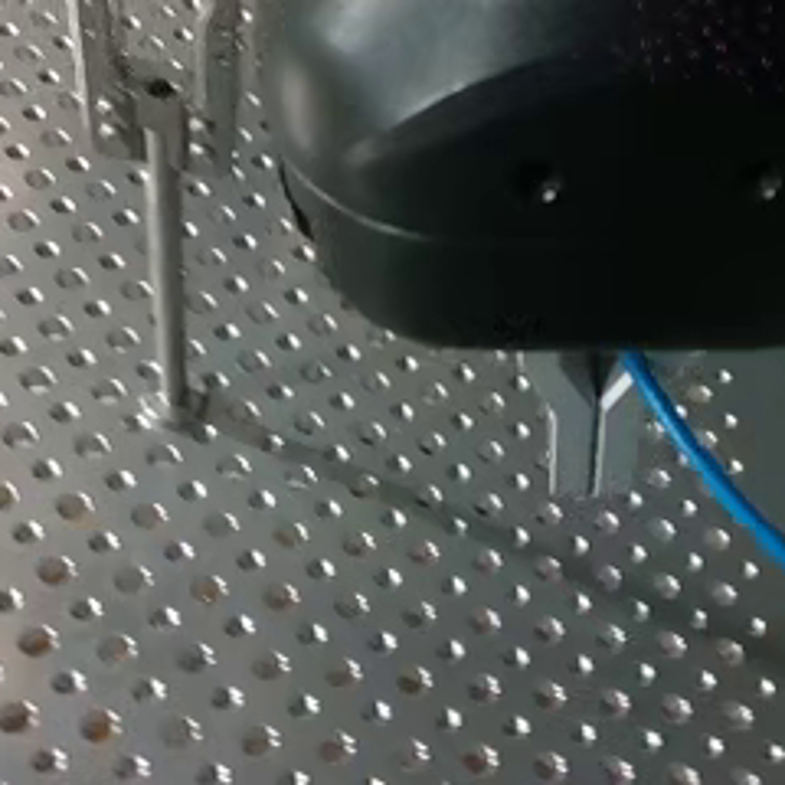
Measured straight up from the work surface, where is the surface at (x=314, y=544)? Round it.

approx. 0 cm

